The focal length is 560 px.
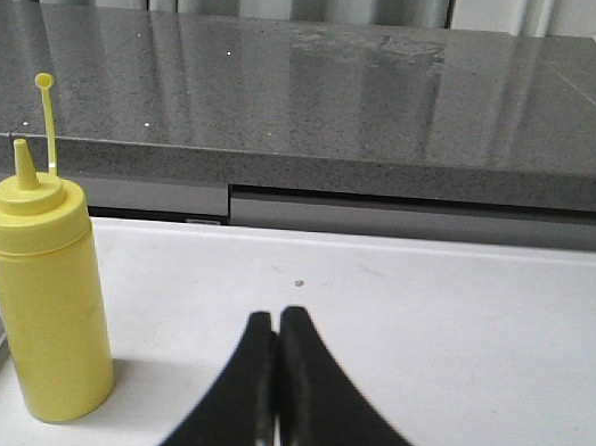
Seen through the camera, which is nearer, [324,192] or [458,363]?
[458,363]

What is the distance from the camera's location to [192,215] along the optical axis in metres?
0.63

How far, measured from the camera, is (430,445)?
40.0 cm

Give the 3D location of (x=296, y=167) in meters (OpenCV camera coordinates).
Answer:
(-0.001, -0.057, 0.571)

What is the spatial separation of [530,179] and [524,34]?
619mm

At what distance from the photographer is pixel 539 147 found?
615 millimetres

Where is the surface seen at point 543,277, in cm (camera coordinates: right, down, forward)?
(24.3, 5.3, 57.5)

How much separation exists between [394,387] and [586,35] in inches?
36.46

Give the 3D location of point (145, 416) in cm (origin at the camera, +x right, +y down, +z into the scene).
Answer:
(-10.8, 13.6, 39.9)

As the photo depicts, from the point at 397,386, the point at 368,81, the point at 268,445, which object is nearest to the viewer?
the point at 268,445

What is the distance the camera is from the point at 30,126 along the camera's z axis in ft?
1.92

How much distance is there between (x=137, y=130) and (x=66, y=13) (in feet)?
1.91

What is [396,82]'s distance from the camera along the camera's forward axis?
78.3cm

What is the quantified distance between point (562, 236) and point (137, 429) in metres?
0.47

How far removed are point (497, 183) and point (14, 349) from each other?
452 mm

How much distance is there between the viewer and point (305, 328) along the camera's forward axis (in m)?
0.10

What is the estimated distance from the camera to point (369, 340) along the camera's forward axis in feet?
1.58

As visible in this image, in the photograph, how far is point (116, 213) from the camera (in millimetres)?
630

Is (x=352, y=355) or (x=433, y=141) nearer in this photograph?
(x=352, y=355)

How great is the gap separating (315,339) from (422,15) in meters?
1.10

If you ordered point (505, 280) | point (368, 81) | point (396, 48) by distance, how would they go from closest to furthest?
point (505, 280) → point (368, 81) → point (396, 48)

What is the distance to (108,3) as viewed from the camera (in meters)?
1.09

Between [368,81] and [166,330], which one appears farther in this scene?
[368,81]
